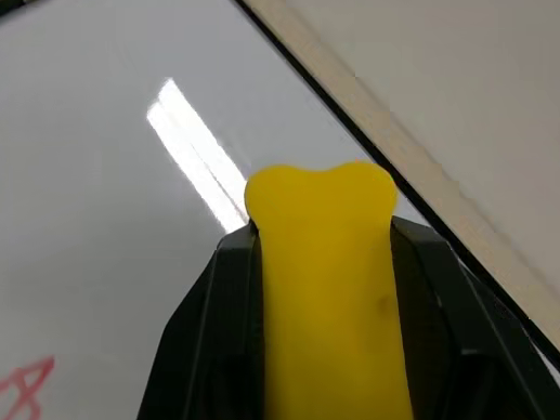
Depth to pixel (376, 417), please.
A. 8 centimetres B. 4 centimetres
A
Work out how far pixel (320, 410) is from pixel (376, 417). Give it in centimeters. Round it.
1 centimetre.
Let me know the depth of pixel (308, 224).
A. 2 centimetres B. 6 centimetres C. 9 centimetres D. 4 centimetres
C
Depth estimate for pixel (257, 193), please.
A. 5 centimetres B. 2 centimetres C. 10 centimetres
C
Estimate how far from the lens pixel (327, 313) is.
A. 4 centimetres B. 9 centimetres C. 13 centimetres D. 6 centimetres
B
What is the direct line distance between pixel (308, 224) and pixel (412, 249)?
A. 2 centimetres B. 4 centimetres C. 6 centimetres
A
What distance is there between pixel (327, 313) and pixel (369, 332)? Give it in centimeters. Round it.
1 centimetre.
